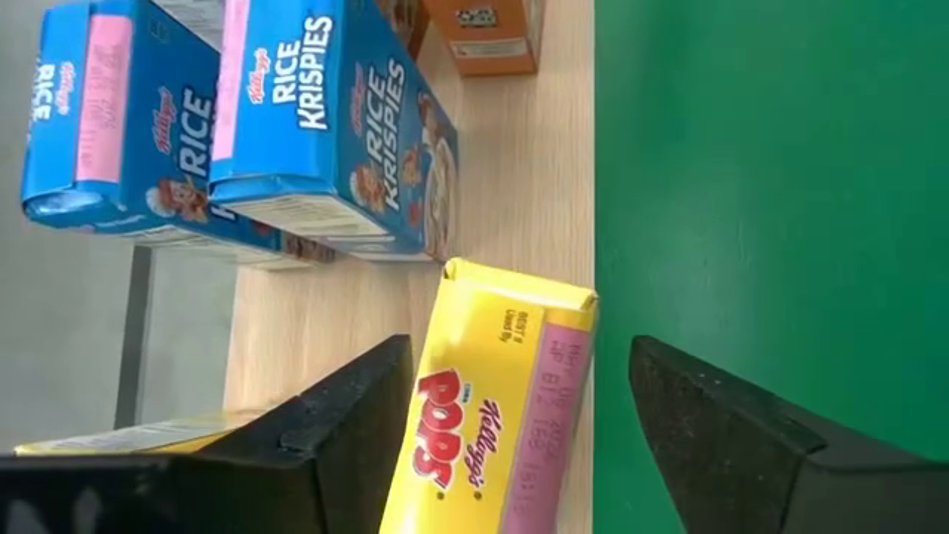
Of the orange box at pixel (490, 28) and the blue cereal box at pixel (334, 168), the fingertips are closer to the blue cereal box.
The distance separating the yellow cereal box at pixel (506, 353) from the fingertips is 0.011 meters.
